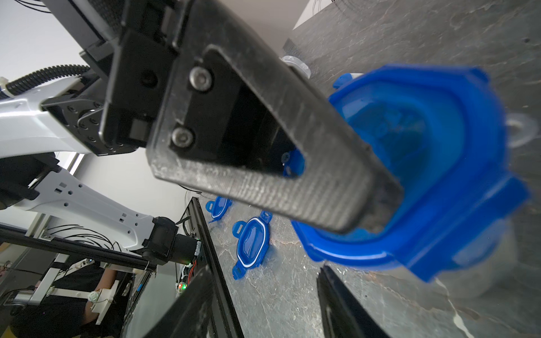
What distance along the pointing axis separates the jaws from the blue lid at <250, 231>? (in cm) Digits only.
21.3
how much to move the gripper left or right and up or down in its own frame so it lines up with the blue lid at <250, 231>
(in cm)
left 2.9, then down 17.7
